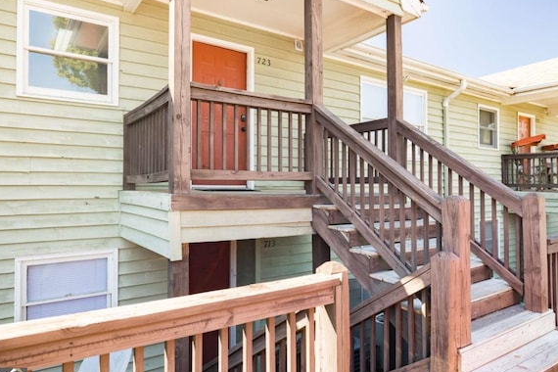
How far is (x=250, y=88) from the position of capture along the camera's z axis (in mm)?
4996

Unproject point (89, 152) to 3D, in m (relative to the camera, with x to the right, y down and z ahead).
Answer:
(-2.05, -0.37, 3.96)

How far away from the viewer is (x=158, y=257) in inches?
173

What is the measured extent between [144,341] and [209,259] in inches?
152

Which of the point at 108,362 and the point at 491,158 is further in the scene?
the point at 491,158

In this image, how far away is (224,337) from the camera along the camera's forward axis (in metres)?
1.37

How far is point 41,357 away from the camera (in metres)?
1.02

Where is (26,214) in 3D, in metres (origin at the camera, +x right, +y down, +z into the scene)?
(-2.52, 0.29, 3.67)

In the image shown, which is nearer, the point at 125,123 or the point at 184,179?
the point at 184,179

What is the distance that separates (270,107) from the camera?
3.42m

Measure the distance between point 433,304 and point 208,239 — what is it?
1.77 metres

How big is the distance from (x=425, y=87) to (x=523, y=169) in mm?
3466

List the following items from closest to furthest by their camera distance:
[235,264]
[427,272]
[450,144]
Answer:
[427,272] → [235,264] → [450,144]

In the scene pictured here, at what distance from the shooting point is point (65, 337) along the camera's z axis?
1.05m

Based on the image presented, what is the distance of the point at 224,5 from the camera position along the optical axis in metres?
4.46

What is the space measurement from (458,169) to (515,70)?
964 centimetres

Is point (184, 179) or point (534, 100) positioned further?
point (534, 100)

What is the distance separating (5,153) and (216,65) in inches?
101

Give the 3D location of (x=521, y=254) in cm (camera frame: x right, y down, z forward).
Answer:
(183, 51, 278)

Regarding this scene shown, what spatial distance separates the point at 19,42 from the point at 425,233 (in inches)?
162

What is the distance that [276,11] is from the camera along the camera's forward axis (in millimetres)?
4622

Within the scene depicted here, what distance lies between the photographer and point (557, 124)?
1019 centimetres

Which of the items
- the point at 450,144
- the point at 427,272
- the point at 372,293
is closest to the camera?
the point at 427,272
